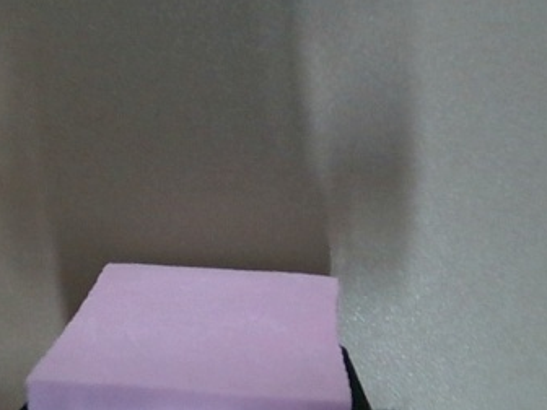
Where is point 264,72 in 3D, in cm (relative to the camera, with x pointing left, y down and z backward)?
(0.2, -3.5, -16.6)

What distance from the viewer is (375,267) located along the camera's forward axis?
0.18 meters

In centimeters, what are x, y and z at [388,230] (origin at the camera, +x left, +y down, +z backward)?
(-3.1, 0.7, -17.6)

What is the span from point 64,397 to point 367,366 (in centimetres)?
9.5

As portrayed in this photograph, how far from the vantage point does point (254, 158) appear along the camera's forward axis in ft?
0.56

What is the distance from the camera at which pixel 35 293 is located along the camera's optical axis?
0.594ft

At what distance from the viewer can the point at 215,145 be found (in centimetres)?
17.1

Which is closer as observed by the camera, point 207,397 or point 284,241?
point 207,397

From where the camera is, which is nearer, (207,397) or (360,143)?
(207,397)

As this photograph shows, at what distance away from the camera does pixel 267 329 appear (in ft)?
0.45

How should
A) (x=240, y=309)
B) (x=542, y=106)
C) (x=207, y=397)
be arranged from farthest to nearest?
(x=542, y=106) → (x=240, y=309) → (x=207, y=397)

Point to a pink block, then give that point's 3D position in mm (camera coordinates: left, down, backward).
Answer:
(188, 375), at (16, 31, -119)

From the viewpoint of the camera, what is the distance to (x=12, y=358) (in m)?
0.19

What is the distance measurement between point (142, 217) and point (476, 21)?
104 mm

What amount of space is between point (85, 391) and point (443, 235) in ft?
0.34

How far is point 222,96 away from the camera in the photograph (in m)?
0.17

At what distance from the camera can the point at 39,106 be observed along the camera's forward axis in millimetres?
168

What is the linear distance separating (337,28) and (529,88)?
53 millimetres
